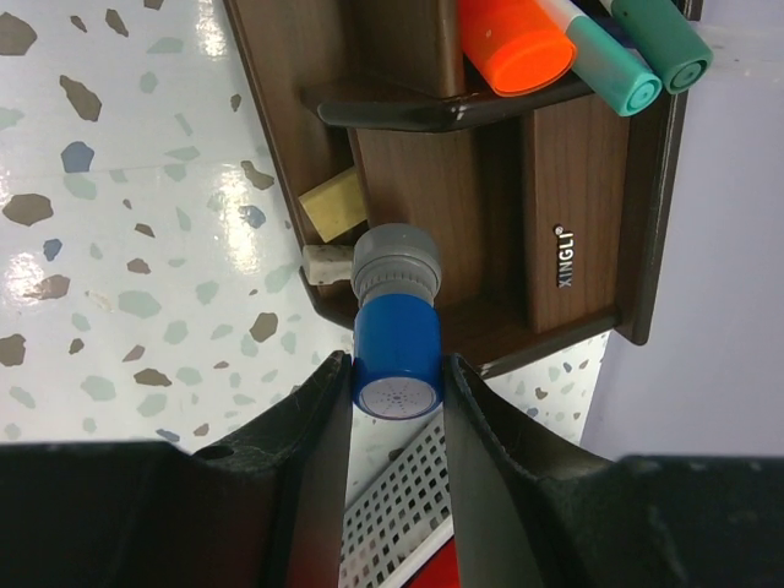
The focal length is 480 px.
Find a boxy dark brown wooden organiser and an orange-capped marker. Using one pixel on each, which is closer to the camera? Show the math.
Boxy dark brown wooden organiser: pixel (365, 85), depth ≈ 17.6 cm
Orange-capped marker: pixel (518, 49), depth ≈ 12.6 cm
Depths: 12.6 < 17.6
Answer: orange-capped marker
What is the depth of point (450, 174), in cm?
19.4
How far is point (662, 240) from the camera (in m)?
0.180
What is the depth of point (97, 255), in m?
0.238
